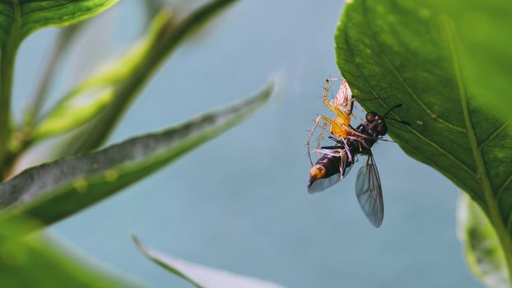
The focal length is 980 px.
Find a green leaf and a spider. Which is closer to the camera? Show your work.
Green leaf: pixel (101, 85), depth ≈ 18.3 cm
Spider: pixel (340, 118), depth ≈ 15.8 cm
Depths: 15.8 < 18.3
Answer: spider
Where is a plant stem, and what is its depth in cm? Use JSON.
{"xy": [50, 72], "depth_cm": 20.5}
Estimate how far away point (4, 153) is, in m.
0.166
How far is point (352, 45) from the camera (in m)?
0.119
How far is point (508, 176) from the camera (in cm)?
13.4
